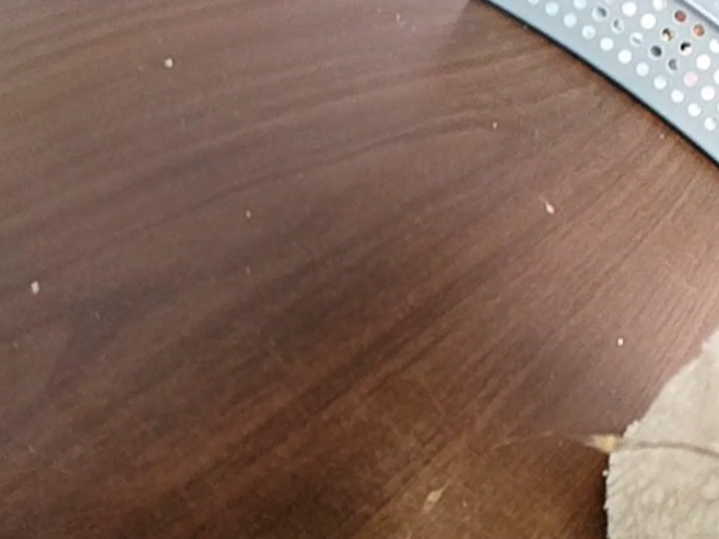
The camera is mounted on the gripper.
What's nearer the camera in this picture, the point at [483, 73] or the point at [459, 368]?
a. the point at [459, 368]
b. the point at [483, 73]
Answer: a.
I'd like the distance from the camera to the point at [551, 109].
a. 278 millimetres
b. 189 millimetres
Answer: a.
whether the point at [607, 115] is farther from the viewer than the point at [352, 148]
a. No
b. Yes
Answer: b.
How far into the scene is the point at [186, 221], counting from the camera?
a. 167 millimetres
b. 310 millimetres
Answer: a.
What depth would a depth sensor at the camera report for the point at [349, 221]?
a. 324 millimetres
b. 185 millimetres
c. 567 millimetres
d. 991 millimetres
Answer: b.
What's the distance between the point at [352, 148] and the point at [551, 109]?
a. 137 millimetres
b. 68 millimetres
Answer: a.
